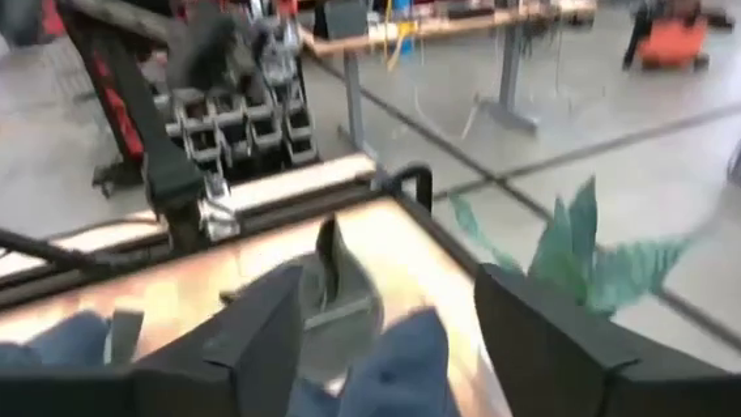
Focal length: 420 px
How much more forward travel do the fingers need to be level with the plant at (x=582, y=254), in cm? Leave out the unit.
19.1

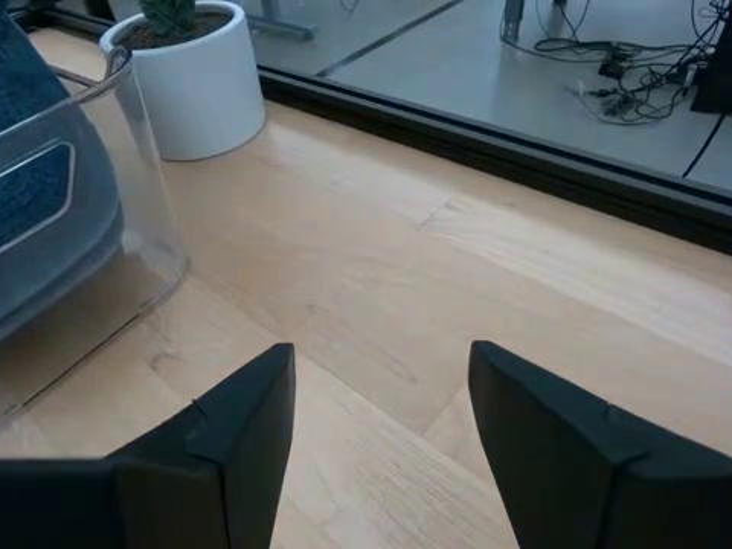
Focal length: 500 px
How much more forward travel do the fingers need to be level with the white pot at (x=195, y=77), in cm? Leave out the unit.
23.0

